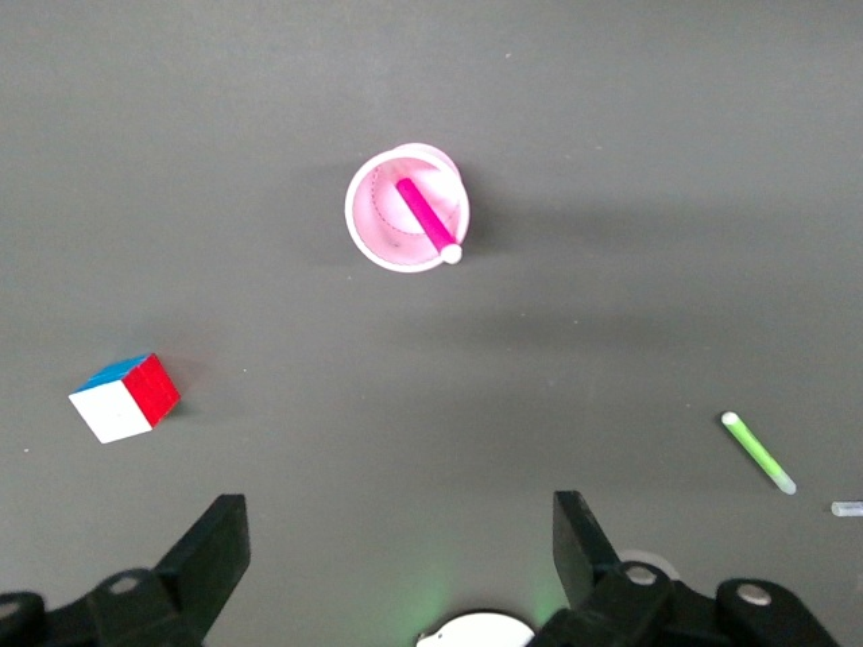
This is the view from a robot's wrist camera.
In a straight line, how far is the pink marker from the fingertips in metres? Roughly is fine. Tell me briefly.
roughly 0.27 m

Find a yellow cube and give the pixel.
I don't see any yellow cube in this image.

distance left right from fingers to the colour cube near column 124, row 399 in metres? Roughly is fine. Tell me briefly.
Probably 0.29 m left.

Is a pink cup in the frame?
yes

